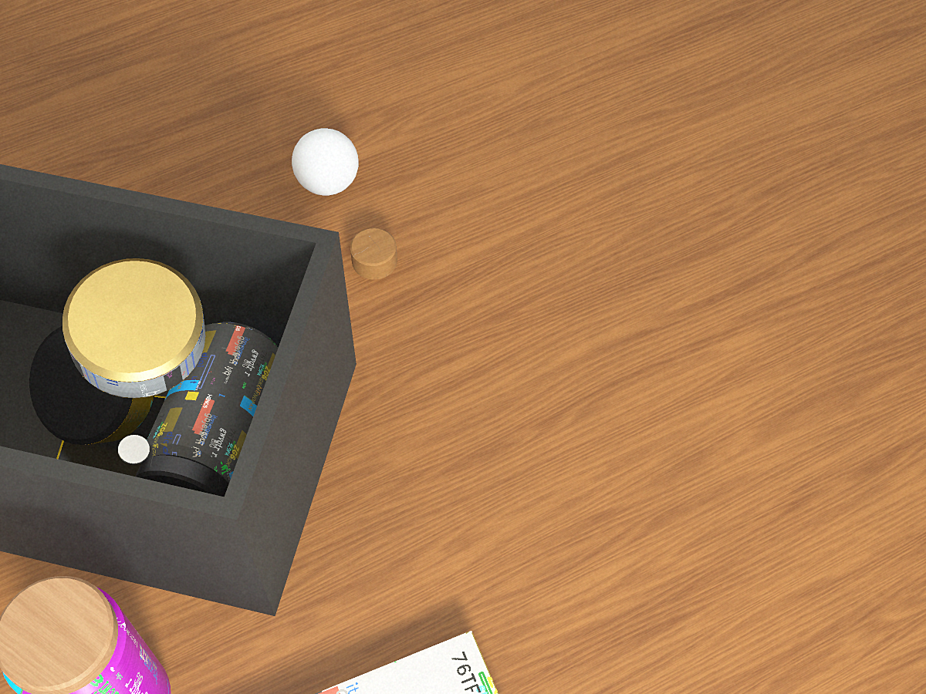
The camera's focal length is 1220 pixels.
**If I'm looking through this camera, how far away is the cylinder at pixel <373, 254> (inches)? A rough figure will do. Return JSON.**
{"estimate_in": 37}

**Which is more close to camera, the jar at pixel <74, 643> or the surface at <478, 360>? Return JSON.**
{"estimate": "jar at pixel <74, 643>"}

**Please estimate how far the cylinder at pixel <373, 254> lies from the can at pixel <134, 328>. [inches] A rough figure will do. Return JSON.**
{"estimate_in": 9}

